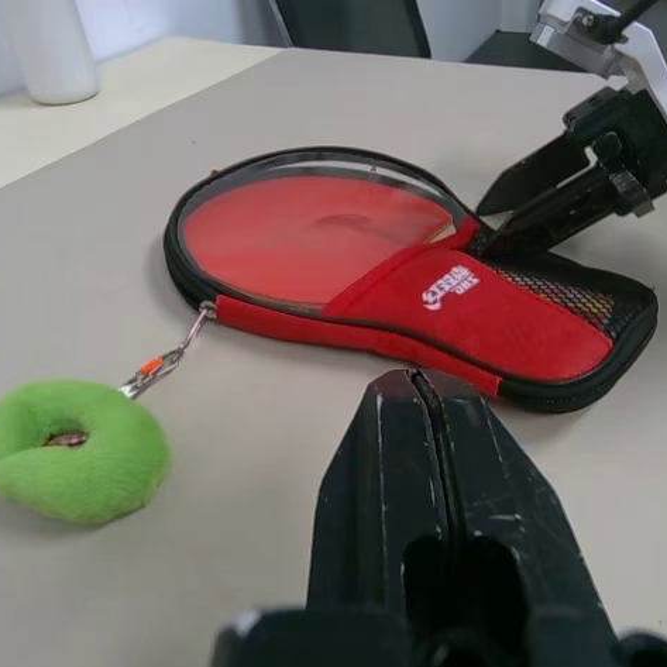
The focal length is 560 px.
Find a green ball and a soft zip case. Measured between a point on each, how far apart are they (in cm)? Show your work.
Green ball: pixel (92, 482), depth ≈ 19.7 cm
Soft zip case: pixel (340, 247), depth ≈ 31.8 cm
Offset across the image ≈ 13.3 cm
Depth offset = 31.8 - 19.7 = 12.1 cm
Distance = sqrt(offset across the image^2 + depth offset^2) = sqrt(13.3^2 + 12.1^2) = 18.0 cm
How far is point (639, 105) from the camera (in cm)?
26.2
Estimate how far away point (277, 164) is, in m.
0.389
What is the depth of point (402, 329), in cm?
25.1
